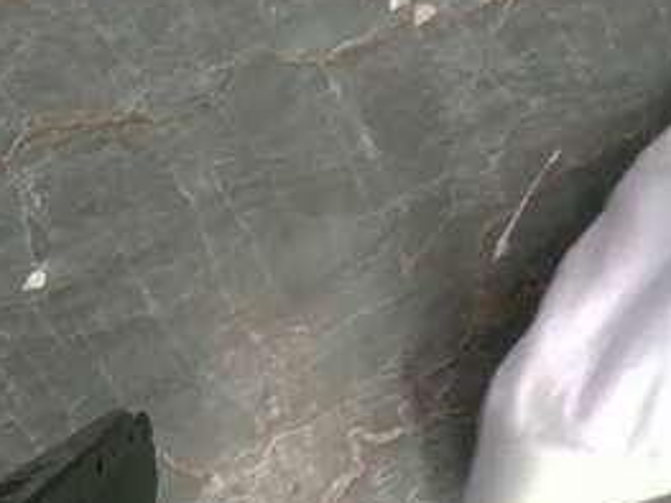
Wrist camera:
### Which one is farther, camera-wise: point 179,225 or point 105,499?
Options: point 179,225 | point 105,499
point 179,225

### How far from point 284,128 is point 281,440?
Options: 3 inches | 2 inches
3 inches

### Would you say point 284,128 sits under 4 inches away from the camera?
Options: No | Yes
No

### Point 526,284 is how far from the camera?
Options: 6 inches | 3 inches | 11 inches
11 inches

